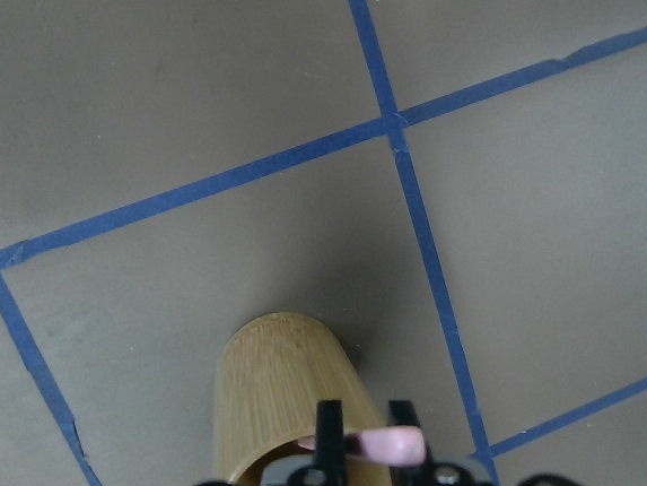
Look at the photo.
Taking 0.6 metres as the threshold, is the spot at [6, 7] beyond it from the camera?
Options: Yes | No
No
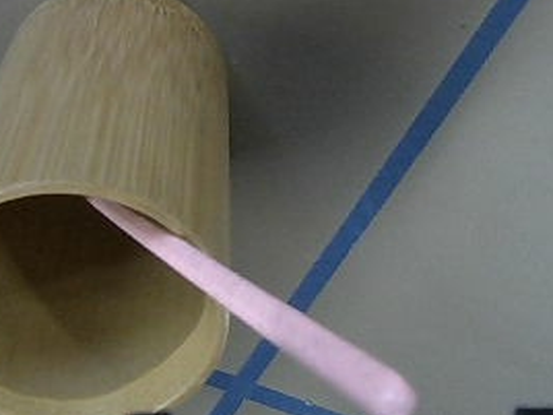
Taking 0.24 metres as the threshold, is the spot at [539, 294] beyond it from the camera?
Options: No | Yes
Yes
